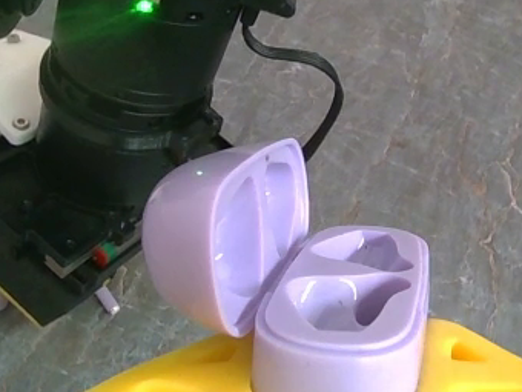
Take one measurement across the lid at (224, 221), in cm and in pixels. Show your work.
Actual size: about 2.5 cm
Opposite edges: (175, 307), (269, 145)
Size in pixels = sqrt((269 - 175)^2 + (307 - 145)^2) = 187 px
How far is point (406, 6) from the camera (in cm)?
55.9
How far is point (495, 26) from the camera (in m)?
0.577
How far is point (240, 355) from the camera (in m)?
0.074
